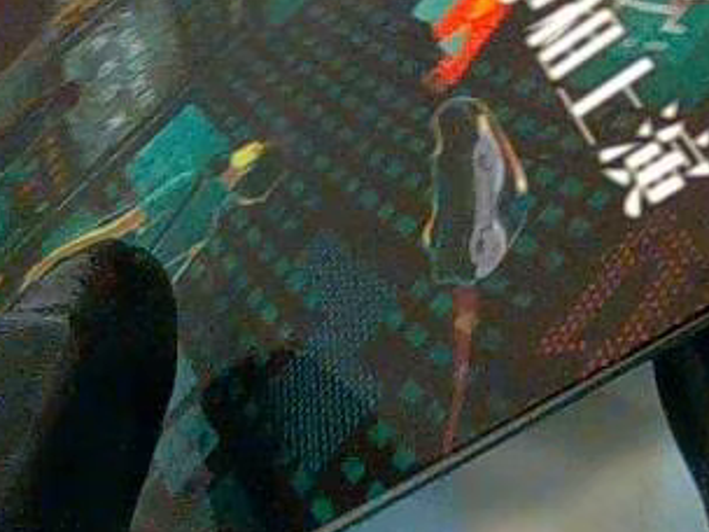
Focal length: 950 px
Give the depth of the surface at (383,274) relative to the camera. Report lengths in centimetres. 10.3 cm.
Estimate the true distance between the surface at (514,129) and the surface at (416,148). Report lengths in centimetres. 1.3 cm.
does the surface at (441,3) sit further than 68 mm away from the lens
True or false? True.
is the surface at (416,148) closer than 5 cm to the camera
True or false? False.
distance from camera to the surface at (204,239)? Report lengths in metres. 0.121 m.
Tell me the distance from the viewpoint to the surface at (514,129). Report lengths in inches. 3.9 in.
